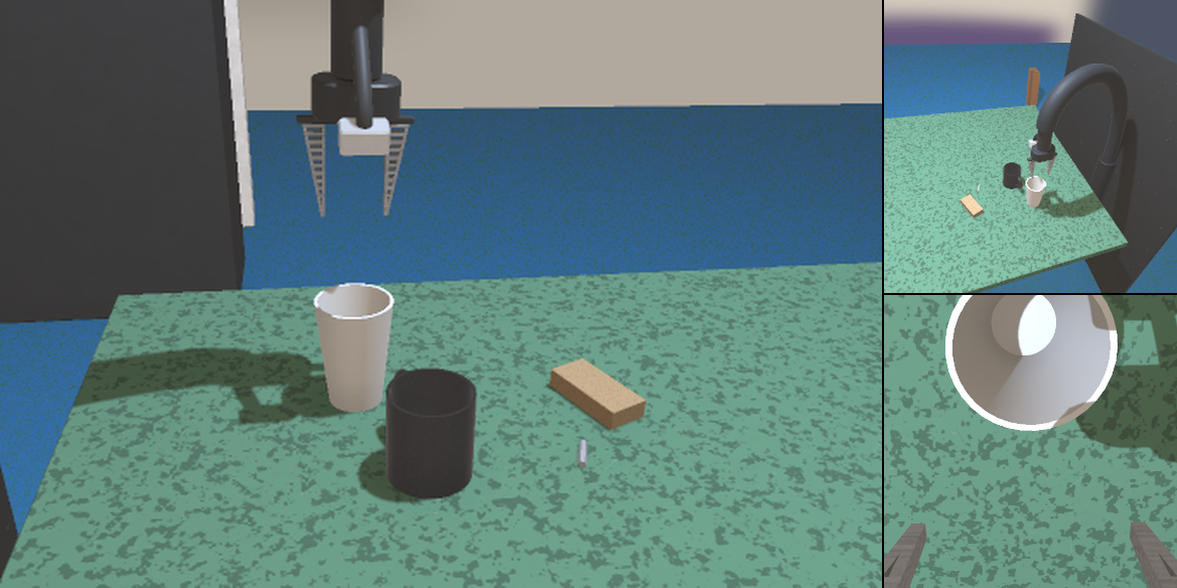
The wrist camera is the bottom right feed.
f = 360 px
(1) If the gripper moves 0.4m in the direction it points, is it still short of the cup at pixel (1031, 345), or not?
Solution: no
(2) Need the left-right offset of the cup at pixel (1031, 345) wrt the fingertips.
Solution: right: 0.005m
(3) camera view, up or down, to get the fingers pointed at the cup at pixel (1031, 345)
Solution: up
